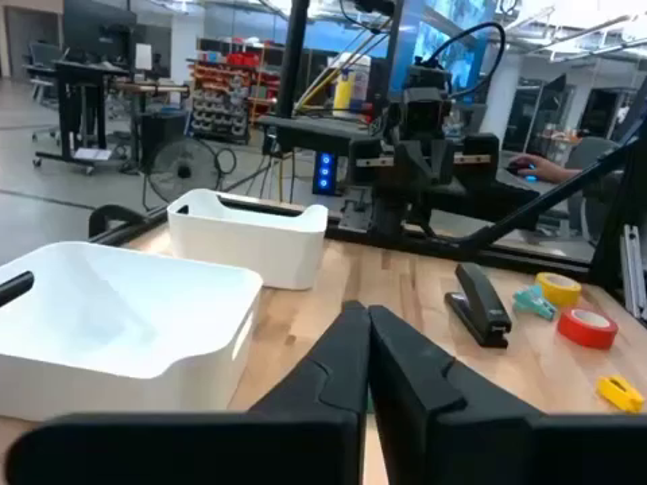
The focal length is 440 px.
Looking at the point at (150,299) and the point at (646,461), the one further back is the point at (150,299).
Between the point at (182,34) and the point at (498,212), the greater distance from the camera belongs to the point at (182,34).
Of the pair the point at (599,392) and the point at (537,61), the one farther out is the point at (537,61).
